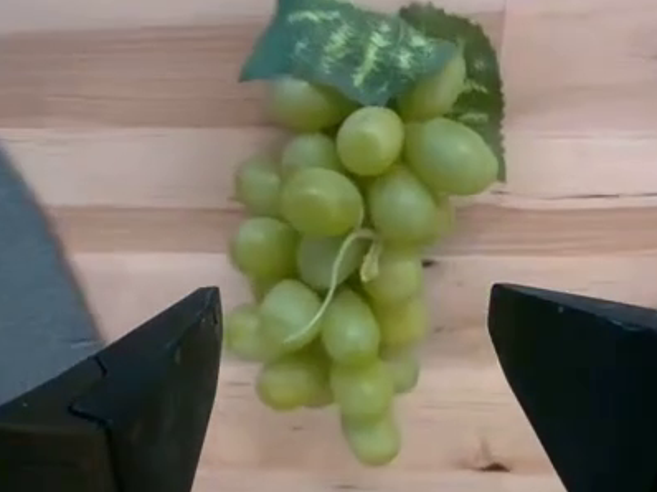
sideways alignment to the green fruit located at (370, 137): right 0.2 inches
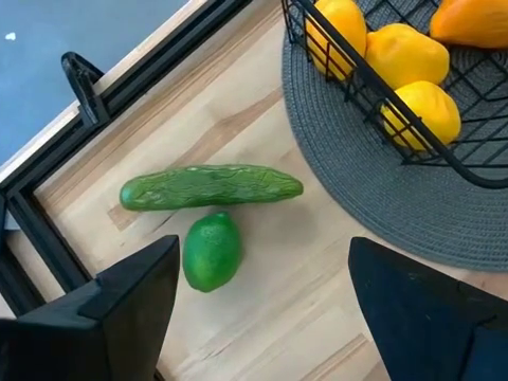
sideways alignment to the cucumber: left 1.8 inches
